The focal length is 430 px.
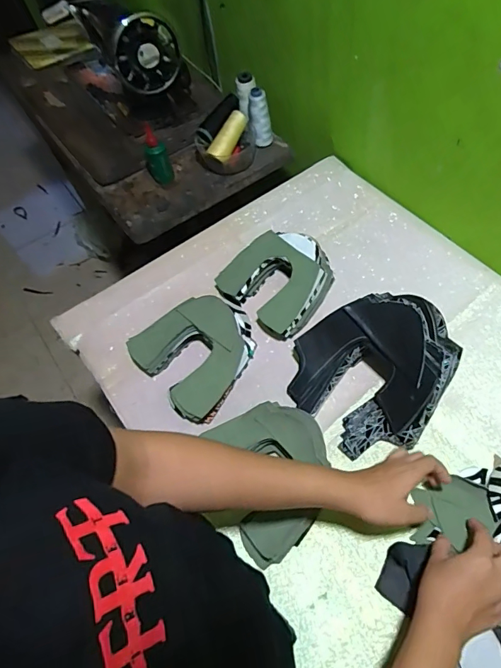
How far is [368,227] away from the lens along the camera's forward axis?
2.495ft

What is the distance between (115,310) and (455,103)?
601 mm

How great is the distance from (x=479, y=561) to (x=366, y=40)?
28.42 inches

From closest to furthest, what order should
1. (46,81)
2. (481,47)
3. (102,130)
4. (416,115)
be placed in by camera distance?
(481,47) → (416,115) → (102,130) → (46,81)

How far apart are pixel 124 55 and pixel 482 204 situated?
68.4 centimetres

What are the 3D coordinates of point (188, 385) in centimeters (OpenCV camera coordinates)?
(-8.2, 7.1, 61.6)

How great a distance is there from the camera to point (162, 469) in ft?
1.225

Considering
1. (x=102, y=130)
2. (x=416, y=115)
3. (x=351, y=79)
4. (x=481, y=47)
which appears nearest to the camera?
(x=481, y=47)

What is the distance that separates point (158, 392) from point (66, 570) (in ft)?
1.575

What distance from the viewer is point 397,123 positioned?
682 mm

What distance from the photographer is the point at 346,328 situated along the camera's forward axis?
582mm

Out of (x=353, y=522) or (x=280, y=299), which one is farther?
(x=280, y=299)

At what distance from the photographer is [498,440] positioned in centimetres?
53.5

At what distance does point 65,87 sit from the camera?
1074 mm

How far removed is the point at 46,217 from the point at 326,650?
6.414 ft

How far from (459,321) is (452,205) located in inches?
7.97

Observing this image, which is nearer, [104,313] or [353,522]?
[353,522]

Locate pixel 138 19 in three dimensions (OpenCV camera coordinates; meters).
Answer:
(-0.190, -0.551, 0.766)

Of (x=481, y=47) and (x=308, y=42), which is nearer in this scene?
(x=481, y=47)

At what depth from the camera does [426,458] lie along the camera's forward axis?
46.1 centimetres

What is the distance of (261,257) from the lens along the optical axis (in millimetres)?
687

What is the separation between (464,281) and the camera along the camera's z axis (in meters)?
0.660

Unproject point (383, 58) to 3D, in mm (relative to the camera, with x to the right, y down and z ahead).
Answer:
(208, -426, 635)
